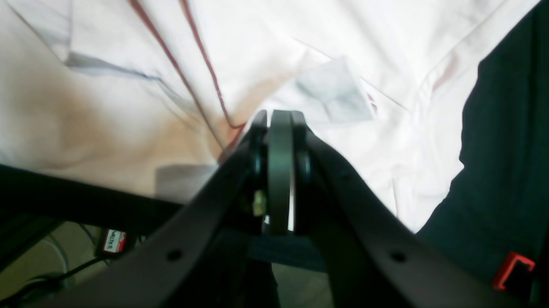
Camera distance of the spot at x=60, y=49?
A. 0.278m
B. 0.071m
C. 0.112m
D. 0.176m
D. 0.176m
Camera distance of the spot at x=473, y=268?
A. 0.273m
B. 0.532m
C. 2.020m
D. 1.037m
A. 0.273m
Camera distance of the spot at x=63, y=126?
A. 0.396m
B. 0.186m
B. 0.186m
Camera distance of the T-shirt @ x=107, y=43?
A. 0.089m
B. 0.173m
B. 0.173m
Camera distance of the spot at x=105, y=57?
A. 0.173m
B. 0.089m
A. 0.173m
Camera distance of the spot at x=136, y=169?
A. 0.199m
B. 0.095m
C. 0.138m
A. 0.199m
